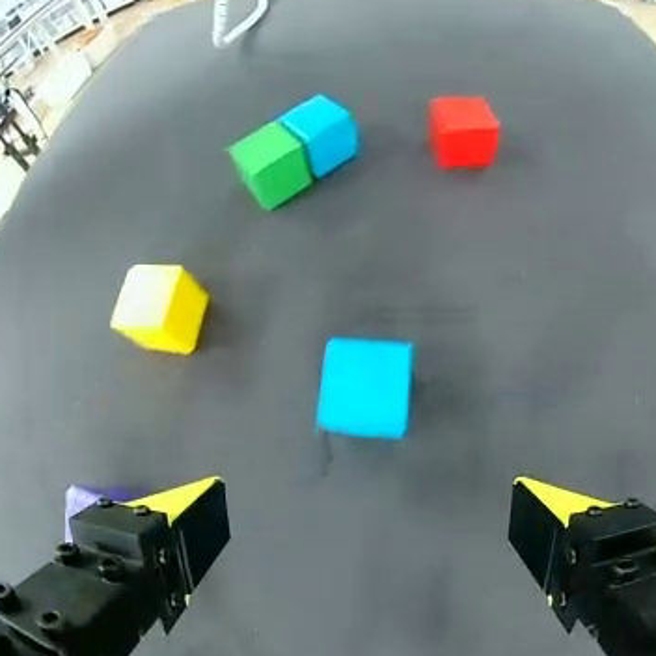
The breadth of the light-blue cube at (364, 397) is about 3.0 centimetres.
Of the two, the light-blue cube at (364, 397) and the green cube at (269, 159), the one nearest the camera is the light-blue cube.
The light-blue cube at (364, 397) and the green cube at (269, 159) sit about 12.6 centimetres from each other.
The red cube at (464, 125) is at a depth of 17.8 centimetres.
